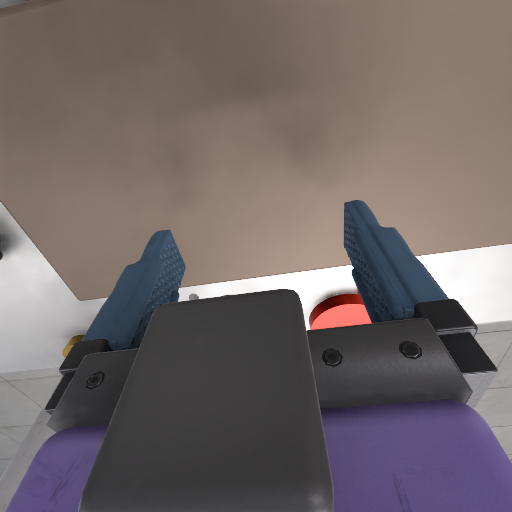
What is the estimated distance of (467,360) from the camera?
0.229 ft

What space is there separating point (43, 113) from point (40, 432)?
58.2cm

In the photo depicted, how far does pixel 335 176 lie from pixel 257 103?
0.062 meters

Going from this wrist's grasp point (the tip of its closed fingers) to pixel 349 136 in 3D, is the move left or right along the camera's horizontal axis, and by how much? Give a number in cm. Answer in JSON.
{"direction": "right", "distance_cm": 5.1}

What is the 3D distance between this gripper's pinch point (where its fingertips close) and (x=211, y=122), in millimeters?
68

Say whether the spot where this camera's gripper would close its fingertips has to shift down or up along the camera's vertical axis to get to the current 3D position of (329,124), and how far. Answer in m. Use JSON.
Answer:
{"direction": "up", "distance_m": 0.061}

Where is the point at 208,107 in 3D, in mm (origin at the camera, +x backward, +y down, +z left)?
(-147, -79, 25)

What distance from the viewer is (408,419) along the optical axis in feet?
0.172

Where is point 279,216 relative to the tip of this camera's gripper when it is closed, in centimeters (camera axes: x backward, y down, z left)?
(-2.8, -1.6, -1.4)

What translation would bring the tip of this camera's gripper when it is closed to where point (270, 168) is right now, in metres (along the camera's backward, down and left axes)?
(-0.009, -0.042, -0.007)

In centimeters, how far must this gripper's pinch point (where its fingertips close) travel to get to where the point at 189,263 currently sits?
7.5

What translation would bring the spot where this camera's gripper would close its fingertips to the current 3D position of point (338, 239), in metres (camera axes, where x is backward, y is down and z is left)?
(-0.038, -0.001, -0.057)

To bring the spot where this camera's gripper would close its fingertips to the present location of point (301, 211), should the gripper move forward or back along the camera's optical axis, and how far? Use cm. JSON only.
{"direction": "forward", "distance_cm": 2.6}

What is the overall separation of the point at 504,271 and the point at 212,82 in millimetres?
260

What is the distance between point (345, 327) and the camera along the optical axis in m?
0.072

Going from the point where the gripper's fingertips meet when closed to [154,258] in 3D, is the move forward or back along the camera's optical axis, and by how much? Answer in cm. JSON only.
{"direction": "back", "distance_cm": 2.5}

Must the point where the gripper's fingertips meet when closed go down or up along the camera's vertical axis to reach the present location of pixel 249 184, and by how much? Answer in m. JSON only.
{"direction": "up", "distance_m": 0.034}

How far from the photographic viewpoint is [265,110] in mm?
148

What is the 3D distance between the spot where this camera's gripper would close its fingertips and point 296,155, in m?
0.053

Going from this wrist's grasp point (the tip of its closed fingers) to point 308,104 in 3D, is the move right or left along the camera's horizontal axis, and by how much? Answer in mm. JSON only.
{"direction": "right", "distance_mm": 26}
